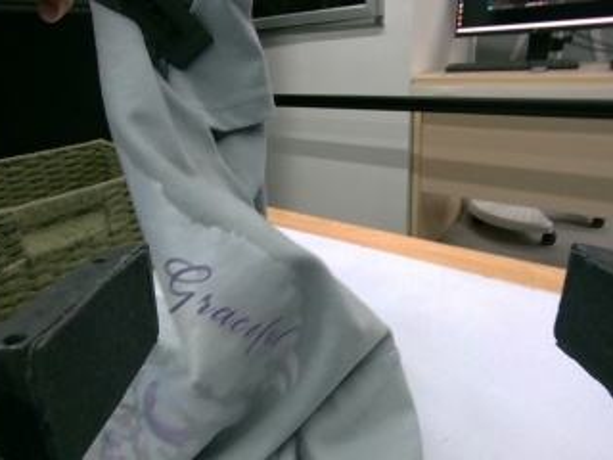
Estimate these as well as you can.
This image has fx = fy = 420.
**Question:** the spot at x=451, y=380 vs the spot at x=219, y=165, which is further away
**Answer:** the spot at x=451, y=380

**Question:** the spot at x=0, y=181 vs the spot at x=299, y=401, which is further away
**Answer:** the spot at x=0, y=181

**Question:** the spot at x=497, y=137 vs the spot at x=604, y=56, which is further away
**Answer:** the spot at x=604, y=56

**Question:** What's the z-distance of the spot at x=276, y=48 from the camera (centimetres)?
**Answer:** approximately 163.9 centimeters

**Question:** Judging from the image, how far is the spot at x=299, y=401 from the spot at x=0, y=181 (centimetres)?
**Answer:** approximately 57.1 centimeters

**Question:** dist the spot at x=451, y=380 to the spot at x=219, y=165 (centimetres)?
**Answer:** approximately 22.9 centimeters

